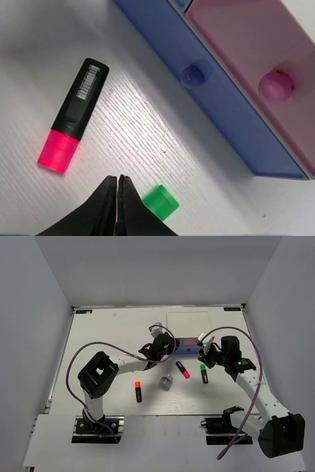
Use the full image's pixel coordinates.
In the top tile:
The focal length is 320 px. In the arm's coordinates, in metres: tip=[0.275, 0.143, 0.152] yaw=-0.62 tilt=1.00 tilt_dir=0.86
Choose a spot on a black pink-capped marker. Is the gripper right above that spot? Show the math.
Black pink-capped marker: at (73, 116)
Going straight down, the gripper lands at: (103, 183)
Offset right in the picture ≈ -0.028 m
Offset up in the picture ≈ 0.058 m
Picture right, in the arm's axes = (cos(yaw), sin(yaw)) = (cos(-0.62), sin(-0.62)) = (0.814, -0.581)
Picture up, in the arm's axes = (-sin(yaw), cos(yaw)) = (0.581, 0.814)
Move = offset right × picture right + offset up × picture up = -0.028 × (0.814, -0.581) + 0.058 × (0.581, 0.814) = (0.011, 0.063) m
Target = tip + move = (0.275, 0.143) + (0.011, 0.063) = (0.286, 0.206) m
Length of the move = √(0.011² + 0.063²) = 0.064 m
Lined up (within 0.02 m)? 0.064 ≥ 0.02, so no
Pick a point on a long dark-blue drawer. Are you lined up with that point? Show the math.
Long dark-blue drawer: at (195, 96)
Going straight down, the gripper lands at: (103, 183)
Offset right in the picture ≈ 0.083 m
Offset up in the picture ≈ 0.081 m
Picture right, in the arm's axes = (cos(yaw), sin(yaw)) = (cos(-0.62), sin(-0.62)) = (0.814, -0.581)
Picture up, in the arm's axes = (-sin(yaw), cos(yaw)) = (0.581, 0.814)
Move = offset right × picture right + offset up × picture up = 0.083 × (0.814, -0.581) + 0.081 × (0.581, 0.814) = (0.115, 0.018) m
Target = tip + move = (0.275, 0.143) + (0.115, 0.018) = (0.390, 0.161) m
Length of the move = √(0.115² + 0.018²) = 0.116 m
Lined up (within 0.02 m)? 0.116 ≥ 0.02, so no
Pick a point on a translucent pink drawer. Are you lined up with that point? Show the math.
Translucent pink drawer: at (276, 48)
Going straight down, the gripper lands at: (103, 183)
Offset right in the picture ≈ 0.089 m
Offset up in the picture ≈ 0.076 m
Picture right, in the arm's axes = (cos(yaw), sin(yaw)) = (cos(-0.62), sin(-0.62)) = (0.814, -0.581)
Picture up, in the arm's axes = (-sin(yaw), cos(yaw)) = (0.581, 0.814)
Move = offset right × picture right + offset up × picture up = 0.089 × (0.814, -0.581) + 0.076 × (0.581, 0.814) = (0.117, 0.010) m
Target = tip + move = (0.275, 0.143) + (0.117, 0.010) = (0.392, 0.153) m
Length of the move = √(0.117² + 0.010²) = 0.117 m
Lined up (within 0.02 m)? 0.117 ≥ 0.02, so no
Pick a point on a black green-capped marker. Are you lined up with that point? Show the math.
Black green-capped marker: at (158, 200)
Going straight down, the gripper lands at: (103, 183)
Offset right in the picture ≈ 0.048 m
Offset up in the picture ≈ -0.015 m
Picture right, in the arm's axes = (cos(yaw), sin(yaw)) = (cos(-0.62), sin(-0.62)) = (0.814, -0.581)
Picture up, in the arm's axes = (-sin(yaw), cos(yaw)) = (0.581, 0.814)
Move = offset right × picture right + offset up × picture up = 0.048 × (0.814, -0.581) + (-0.015) × (0.581, 0.814) = (0.030, -0.040) m
Target = tip + move = (0.275, 0.143) + (0.030, -0.040) = (0.305, 0.103) m
Length of the move = √(0.030² + (-0.040)²) = 0.050 m
Lined up (within 0.02 m)? 0.050 ≥ 0.02, so no
